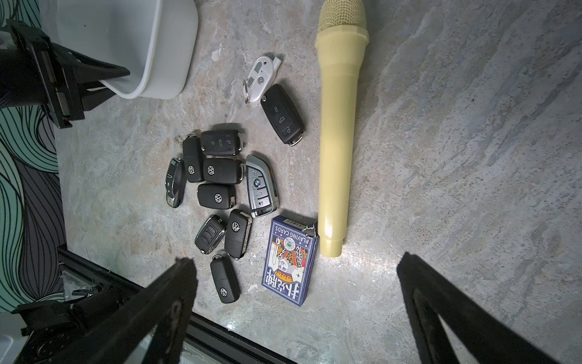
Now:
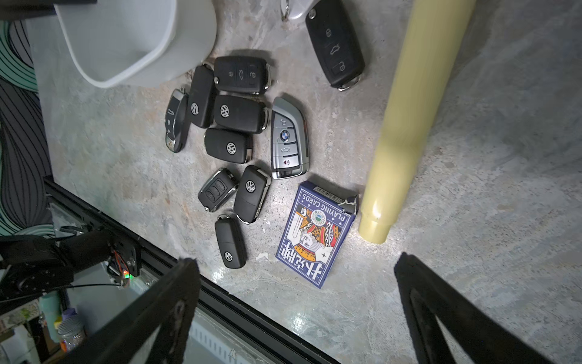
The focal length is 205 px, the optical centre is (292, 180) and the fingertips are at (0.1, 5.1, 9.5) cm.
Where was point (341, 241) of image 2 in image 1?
[310, 261]
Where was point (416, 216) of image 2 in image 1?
[363, 231]
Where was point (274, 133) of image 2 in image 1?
[249, 182]
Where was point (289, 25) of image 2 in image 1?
[251, 104]
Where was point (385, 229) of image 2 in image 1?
[338, 244]
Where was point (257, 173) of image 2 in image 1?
[240, 214]
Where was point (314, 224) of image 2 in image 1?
[287, 250]
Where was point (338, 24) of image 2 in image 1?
[281, 103]
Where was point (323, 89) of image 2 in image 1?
[281, 145]
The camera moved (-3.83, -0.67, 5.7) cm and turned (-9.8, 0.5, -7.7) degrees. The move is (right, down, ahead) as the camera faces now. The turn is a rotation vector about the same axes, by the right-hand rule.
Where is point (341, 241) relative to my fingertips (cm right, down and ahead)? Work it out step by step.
Same point in image 1: (310, 261)
Lens distortion: small
With the camera's turn undone = (310, 261) rotated by (9.8, -0.5, 7.7) degrees = (299, 224)
Shift in x = 299 - 341 = -42 px
Pixels from centre = 299 - 292 = 7 px
Depth = (focal length * move right - pixels from centre * move ahead) / shift = (205 * (-3.83) - 7 * 5.7) / (-42) = (-785.15 - 39.9) / (-42) = -825.05 / (-42) = 19.6 cm
Right of the camera: about 4.6 cm
Down from the camera: about 5.4 cm
From the fingertips = (right, down, depth) - fingertips = (4.6, 5.4, 19.6) - (0.1, 5.1, 9.5) = (4.5, 0.3, 10.1) cm
Would closing now pinch that exact spot? no
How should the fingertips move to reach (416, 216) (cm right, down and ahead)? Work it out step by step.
Same point in image 1: (363, 231)
Lens distortion: small
With the camera's turn undone = (363, 231) rotated by (9.8, -0.5, 7.7) degrees = (354, 203)
Shift in x = 354 - 416 = -62 px
Pixels from centre = 354 - 292 = 62 px
Depth = (focal length * move right - pixels from centre * move ahead) / shift = (205 * (-3.83) - 62 * 5.7) / (-62) = (-785.15 - 353.4) / (-62) = -1138.55 / (-62) = 18.4 cm
Right of the camera: about 11.1 cm
Down from the camera: about 3.0 cm
From the fingertips = (right, down, depth) - fingertips = (11.1, 3.0, 18.4) - (0.1, 5.1, 9.5) = (11.0, -2.1, 8.9) cm
Would closing now pinch that exact spot? no
